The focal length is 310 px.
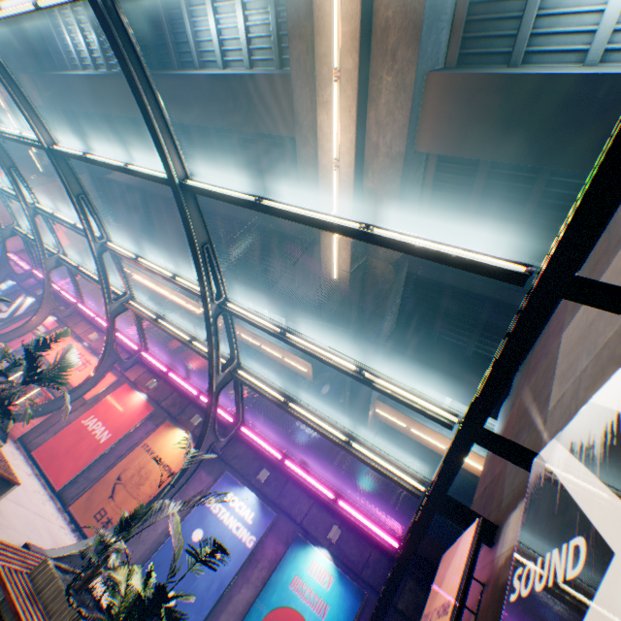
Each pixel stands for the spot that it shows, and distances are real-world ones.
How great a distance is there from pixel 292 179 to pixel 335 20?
25.8 feet

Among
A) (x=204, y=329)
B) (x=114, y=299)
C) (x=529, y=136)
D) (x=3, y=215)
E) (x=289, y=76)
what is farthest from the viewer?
(x=204, y=329)

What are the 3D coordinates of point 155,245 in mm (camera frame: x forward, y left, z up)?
(26906, 13411, 5591)

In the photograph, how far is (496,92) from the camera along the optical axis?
27.4 feet

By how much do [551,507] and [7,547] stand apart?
7.99 meters

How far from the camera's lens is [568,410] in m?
6.03

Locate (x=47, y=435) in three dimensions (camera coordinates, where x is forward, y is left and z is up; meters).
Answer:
(13.96, 11.84, -5.61)

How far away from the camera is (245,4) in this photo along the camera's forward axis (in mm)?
12539

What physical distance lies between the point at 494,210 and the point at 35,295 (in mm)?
28637

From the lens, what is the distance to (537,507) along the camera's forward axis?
298cm

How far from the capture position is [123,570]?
5.71 metres

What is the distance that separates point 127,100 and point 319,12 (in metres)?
14.9

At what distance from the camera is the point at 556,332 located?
9.77 metres

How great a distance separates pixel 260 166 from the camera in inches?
673

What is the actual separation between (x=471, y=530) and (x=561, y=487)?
3327 millimetres

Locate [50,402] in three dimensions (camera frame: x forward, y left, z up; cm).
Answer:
(1338, 1119, -395)

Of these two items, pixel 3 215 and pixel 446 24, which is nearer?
pixel 446 24

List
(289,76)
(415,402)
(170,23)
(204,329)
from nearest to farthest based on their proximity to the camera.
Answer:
1. (415,402)
2. (289,76)
3. (170,23)
4. (204,329)

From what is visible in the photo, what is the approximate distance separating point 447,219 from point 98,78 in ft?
70.8

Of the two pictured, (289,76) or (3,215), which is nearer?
(289,76)

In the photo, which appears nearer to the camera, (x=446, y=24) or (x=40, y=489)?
(x=446, y=24)

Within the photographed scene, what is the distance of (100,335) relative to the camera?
18.7 metres

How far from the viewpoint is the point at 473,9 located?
349 inches
